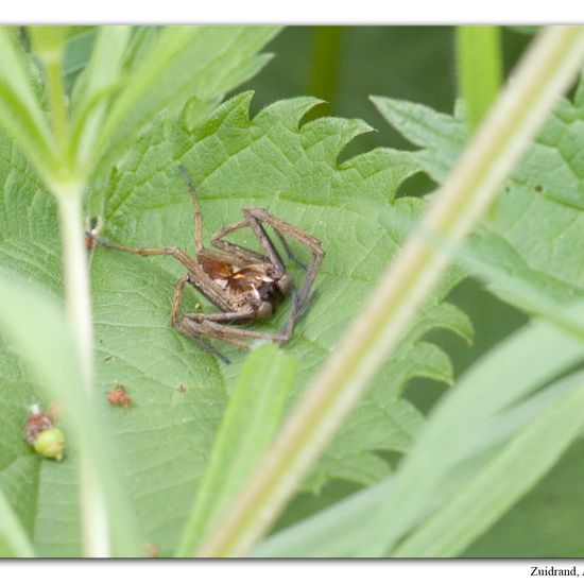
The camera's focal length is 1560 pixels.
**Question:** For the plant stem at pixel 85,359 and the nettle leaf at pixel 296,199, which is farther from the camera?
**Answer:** the nettle leaf

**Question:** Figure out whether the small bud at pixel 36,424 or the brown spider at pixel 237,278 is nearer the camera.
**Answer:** the small bud

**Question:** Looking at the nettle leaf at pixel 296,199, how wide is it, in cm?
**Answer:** 4.4 cm

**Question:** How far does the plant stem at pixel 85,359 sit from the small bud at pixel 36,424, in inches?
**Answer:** 1.3 in

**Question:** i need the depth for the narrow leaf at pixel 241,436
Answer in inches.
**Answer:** 4.9 in

